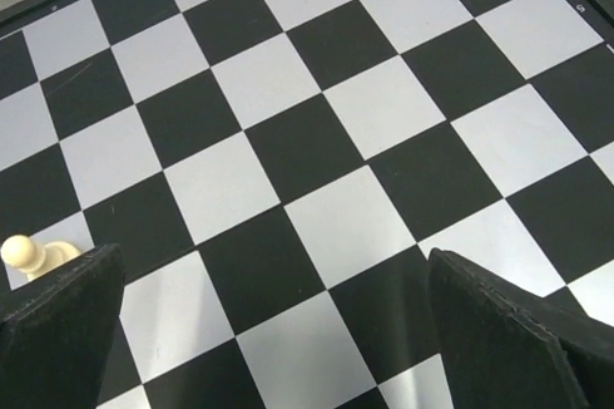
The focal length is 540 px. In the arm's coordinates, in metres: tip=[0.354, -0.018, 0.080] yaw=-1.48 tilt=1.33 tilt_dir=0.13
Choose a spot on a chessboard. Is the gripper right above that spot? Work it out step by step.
Chessboard: pixel (345, 87)
Where the gripper would land: (292, 303)
Error right in the picture: about 0.023 m
Error up in the picture: about 0.086 m
Picture right, in the arm's axes = (cos(yaw), sin(yaw)) = (cos(-1.48), sin(-1.48)) = (0.091, -0.996)
Picture up, in the arm's axes = (-sin(yaw), cos(yaw)) = (0.996, 0.091)
Move = error right * picture right + error up * picture up = 0.023 * (0.091, -0.996) + 0.086 * (0.996, 0.091) = (0.088, -0.015) m
Target = tip + move = (0.354, -0.018) + (0.088, -0.015) = (0.442, -0.033) m
Distance to move = sqrt(0.088^2 + (-0.015)^2) = 0.089 m
Lined up (within 0.02 m)? 0.089 >= 0.02, so no
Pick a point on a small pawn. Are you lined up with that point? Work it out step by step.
Small pawn: pixel (35, 257)
Where the gripper would land: (292, 303)
Error right in the picture: about -0.084 m
Error up in the picture: about 0.013 m
Picture right, in the arm's axes = (cos(yaw), sin(yaw)) = (cos(-1.48), sin(-1.48)) = (0.091, -0.996)
Picture up, in the arm's axes = (-sin(yaw), cos(yaw)) = (0.996, 0.091)
Move = error right * picture right + error up * picture up = -0.084 * (0.091, -0.996) + 0.013 * (0.996, 0.091) = (0.005, 0.085) m
Target = tip + move = (0.354, -0.018) + (0.005, 0.085) = (0.359, 0.067) m
Distance to move = sqrt(0.005^2 + 0.085^2) = 0.085 m
Lined up (within 0.02 m)? 0.085 >= 0.02, so no
